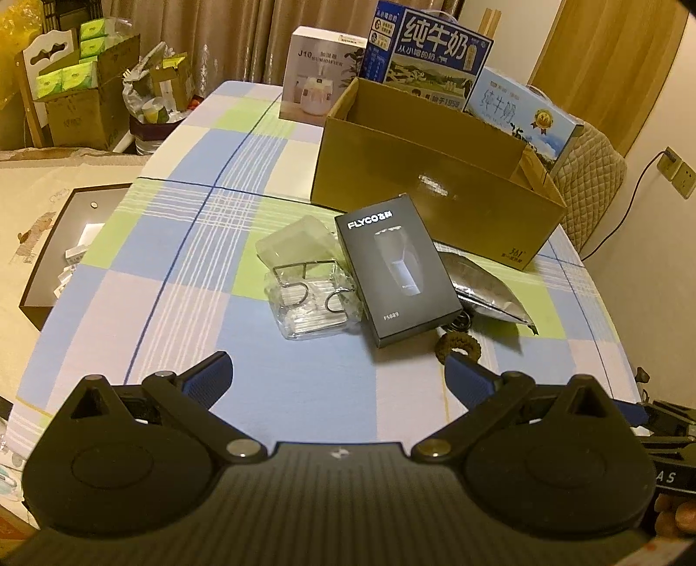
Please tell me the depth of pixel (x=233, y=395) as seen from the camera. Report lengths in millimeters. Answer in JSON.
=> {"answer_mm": 246}
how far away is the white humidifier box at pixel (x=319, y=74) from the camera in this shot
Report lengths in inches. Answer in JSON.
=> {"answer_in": 19.9}
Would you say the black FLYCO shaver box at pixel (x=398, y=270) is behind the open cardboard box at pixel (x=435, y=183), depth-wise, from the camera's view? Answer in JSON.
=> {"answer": false}
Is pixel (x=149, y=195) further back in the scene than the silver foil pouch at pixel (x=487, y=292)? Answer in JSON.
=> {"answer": true}
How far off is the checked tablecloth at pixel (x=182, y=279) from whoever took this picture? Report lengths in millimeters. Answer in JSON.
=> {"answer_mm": 309}
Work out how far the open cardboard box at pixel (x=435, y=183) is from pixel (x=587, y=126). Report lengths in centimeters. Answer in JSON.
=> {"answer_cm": 75.0}
